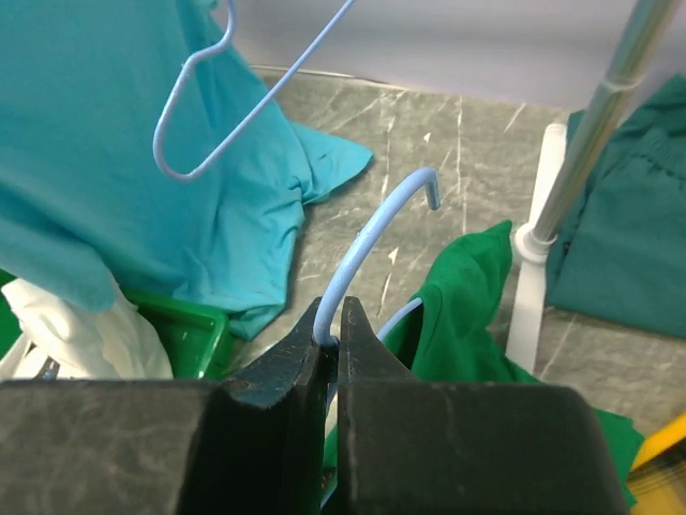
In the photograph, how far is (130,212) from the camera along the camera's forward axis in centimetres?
46.9

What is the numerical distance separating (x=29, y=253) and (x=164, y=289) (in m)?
0.181

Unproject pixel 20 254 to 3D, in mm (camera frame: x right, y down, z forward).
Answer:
(-263, -1, 332)

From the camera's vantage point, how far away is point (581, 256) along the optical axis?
0.446 meters

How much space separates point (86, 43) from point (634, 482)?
2.092 feet

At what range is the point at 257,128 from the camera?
0.632m

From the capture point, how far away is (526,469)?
29mm

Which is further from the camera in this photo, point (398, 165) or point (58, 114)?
point (398, 165)

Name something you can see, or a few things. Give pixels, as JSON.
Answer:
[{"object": "light-blue wire hanger", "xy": [375, 230]}]

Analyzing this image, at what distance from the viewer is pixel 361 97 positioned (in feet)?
2.173

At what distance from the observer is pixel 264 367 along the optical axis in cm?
8.4

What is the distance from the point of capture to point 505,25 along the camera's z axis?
0.547 m

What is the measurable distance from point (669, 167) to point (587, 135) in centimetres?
24.6

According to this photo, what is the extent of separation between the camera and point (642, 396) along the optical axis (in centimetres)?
41.8

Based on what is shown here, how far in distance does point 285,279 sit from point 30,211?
0.838ft

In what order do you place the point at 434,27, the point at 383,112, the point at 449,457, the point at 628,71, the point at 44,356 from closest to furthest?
1. the point at 449,457
2. the point at 628,71
3. the point at 44,356
4. the point at 434,27
5. the point at 383,112

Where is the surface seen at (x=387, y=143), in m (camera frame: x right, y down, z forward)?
(0.053, -0.163, 0.613)

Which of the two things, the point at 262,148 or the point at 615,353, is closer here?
the point at 615,353
